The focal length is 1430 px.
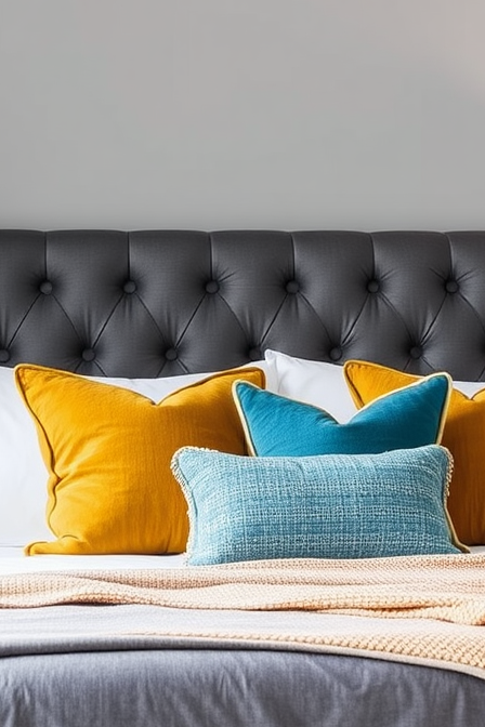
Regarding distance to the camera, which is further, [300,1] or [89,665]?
[300,1]

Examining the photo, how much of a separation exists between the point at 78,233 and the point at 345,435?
0.99m

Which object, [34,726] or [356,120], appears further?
[356,120]

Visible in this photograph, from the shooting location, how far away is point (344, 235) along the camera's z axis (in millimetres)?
3368

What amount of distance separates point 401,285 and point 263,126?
52cm

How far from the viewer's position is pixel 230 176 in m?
3.46

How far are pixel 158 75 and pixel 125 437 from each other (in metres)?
1.12

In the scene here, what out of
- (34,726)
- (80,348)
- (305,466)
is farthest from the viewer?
(80,348)

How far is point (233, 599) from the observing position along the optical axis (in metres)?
1.88

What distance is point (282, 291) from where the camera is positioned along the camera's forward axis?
3337mm

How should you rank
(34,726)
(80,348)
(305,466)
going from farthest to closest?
(80,348), (305,466), (34,726)

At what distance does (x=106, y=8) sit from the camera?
3.42m

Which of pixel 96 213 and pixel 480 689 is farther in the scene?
pixel 96 213

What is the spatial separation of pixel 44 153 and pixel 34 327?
0.44 meters

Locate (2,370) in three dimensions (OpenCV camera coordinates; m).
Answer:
(-0.51, 0.02, 3.08)

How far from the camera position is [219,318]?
3.30 m

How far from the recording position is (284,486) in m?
2.38

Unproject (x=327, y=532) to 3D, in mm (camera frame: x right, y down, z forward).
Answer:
(139, 278, 2345)

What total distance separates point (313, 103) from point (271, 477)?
1373 mm

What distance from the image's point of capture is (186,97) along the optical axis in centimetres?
344

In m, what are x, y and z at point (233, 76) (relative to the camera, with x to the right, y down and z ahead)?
(-0.02, -0.69, 3.46)

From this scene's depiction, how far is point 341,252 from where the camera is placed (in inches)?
132

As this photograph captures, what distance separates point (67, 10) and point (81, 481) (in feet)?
4.27
